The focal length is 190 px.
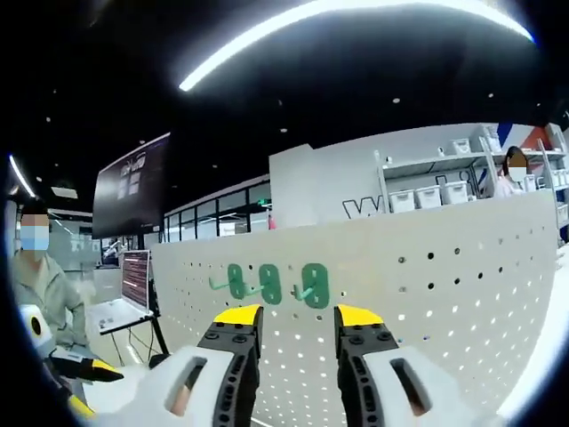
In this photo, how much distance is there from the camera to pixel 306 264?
17.1 cm

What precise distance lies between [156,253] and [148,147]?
1.519ft

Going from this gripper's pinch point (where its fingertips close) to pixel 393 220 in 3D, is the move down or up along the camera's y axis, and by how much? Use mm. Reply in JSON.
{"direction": "up", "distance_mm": 54}

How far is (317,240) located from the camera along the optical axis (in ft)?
0.549

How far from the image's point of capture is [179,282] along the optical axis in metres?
0.281

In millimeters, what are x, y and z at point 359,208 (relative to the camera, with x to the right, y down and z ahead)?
(890, -137, 2503)

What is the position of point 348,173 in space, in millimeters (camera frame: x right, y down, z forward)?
(770, -664, 2621)

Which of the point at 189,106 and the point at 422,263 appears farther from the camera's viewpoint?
the point at 189,106

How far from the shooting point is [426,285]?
0.396 feet

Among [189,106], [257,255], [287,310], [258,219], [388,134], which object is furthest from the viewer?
[258,219]

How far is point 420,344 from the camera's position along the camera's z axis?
0.113 metres

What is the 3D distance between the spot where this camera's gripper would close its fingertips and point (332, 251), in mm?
47

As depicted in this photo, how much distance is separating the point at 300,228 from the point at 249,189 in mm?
4155

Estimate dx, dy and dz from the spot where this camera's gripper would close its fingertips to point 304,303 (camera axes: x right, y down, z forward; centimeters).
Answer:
(-0.2, 2.7, 4.2)

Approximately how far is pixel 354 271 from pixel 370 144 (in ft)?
9.232

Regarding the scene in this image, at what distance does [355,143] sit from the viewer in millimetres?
2602

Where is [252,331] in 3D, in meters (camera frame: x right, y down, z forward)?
(-0.018, 0.048, 0.068)

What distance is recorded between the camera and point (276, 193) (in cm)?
299.6

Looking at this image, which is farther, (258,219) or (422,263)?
(258,219)

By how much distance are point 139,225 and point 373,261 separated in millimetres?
685

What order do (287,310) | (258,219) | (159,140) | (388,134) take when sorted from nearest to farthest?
(287,310), (159,140), (388,134), (258,219)

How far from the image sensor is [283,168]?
299.3 cm

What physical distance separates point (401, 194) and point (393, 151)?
3.080 feet

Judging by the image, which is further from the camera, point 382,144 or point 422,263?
point 382,144

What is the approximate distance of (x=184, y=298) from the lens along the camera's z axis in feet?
0.893

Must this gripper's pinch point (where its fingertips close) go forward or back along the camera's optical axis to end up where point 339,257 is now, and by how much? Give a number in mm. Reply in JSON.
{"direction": "forward", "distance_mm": 30}

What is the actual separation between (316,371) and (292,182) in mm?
2825
